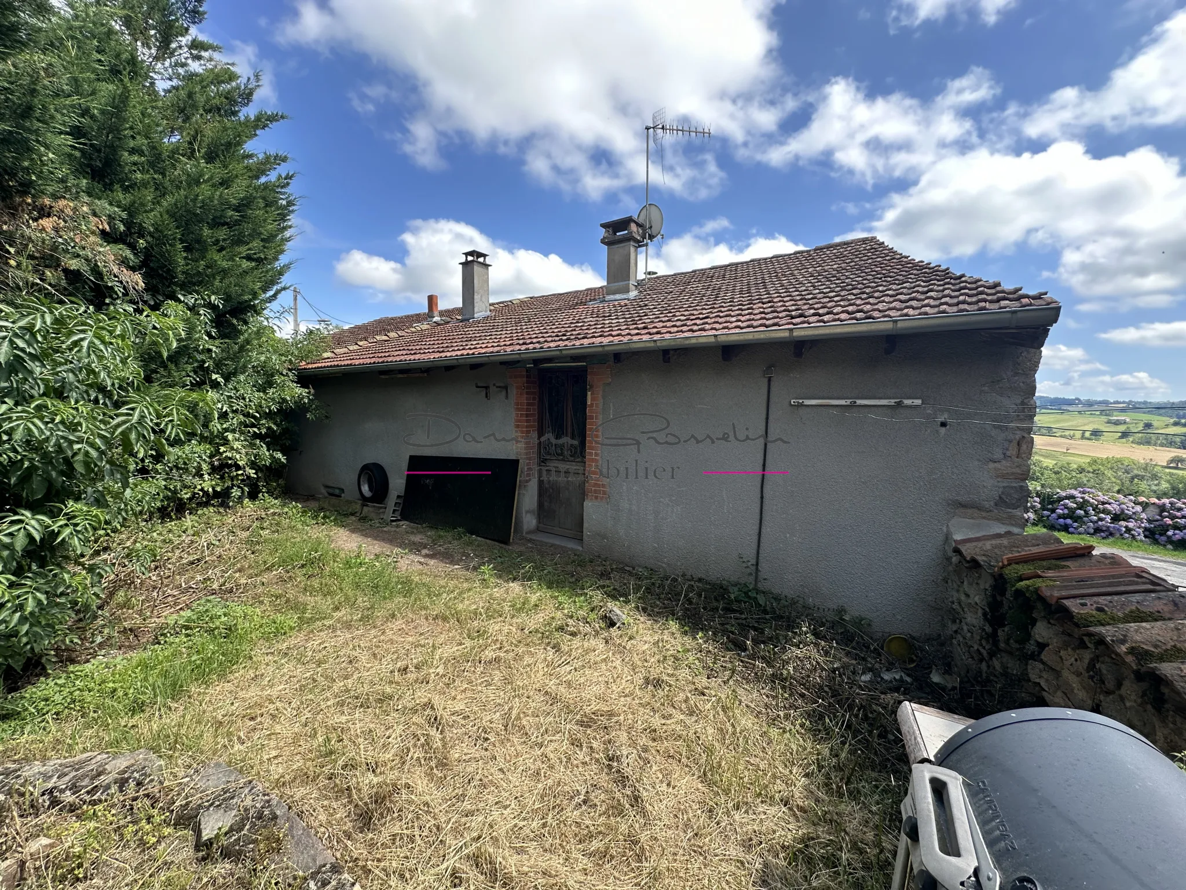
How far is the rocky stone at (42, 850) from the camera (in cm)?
200.2
